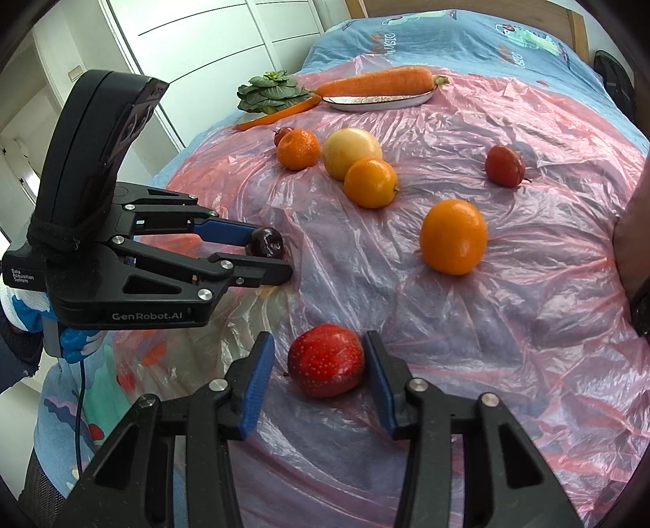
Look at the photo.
### Tell me the distance from the viewpoint to the red strawberry-like fruit at (326, 360). (Unit: meters) Just the number.
0.097

### Which object has the greater depth, point (348, 257) or point (239, 244)?
point (239, 244)

### depth check: point (256, 96) vs point (142, 245), which is farther
point (256, 96)

### Estimate depth: point (516, 236). (Unit: meters) Just the number.
0.114

### does point (392, 479) exceed 0.03 metres in distance from the camera
Answer yes or no.
yes

### Guess how far point (386, 452) is from the lens. (Unit: meters) Just the number.
0.079

